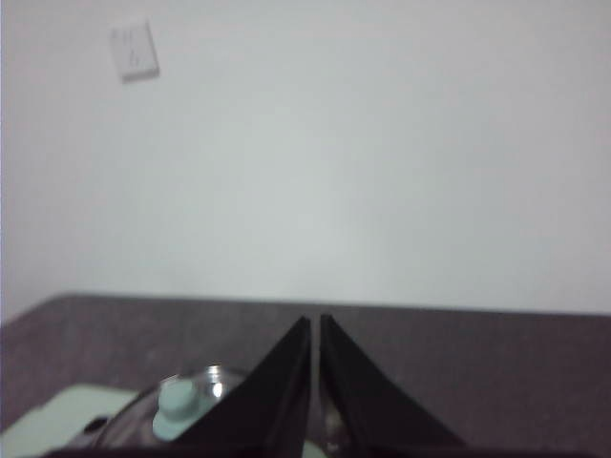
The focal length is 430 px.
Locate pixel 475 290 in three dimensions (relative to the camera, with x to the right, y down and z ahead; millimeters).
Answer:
(276, 107, 732)

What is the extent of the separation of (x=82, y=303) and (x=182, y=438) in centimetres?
104.5

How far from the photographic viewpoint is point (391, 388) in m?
0.08

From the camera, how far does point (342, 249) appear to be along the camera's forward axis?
2.579ft

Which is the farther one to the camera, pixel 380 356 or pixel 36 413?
pixel 380 356

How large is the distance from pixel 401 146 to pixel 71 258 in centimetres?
79.9

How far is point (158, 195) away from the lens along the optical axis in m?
0.87

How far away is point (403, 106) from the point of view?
67.2 centimetres

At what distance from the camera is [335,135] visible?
0.72m

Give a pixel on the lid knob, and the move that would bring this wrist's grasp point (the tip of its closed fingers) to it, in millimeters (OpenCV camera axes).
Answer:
[177,405], offset (-107, 109, 213)

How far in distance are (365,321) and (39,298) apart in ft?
2.80

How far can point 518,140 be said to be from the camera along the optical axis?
63.9 centimetres

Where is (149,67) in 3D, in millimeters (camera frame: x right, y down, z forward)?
(-295, -290, 781)

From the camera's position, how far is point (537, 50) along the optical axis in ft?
1.96

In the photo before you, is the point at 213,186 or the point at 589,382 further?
the point at 213,186

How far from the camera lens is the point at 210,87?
76.2 centimetres

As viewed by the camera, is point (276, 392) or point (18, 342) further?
point (18, 342)

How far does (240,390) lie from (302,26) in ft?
2.28
